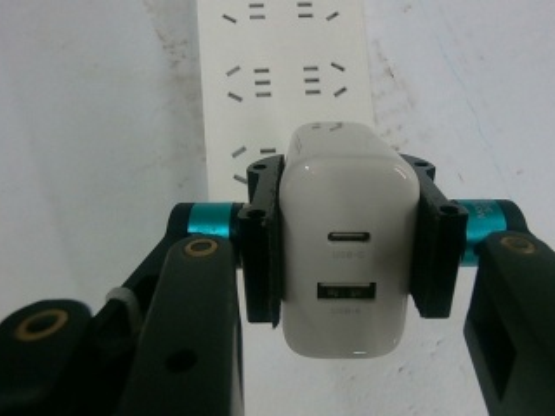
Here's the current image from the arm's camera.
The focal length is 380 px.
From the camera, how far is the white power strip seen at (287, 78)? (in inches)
8
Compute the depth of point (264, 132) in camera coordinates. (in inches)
7
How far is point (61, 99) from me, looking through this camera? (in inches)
9
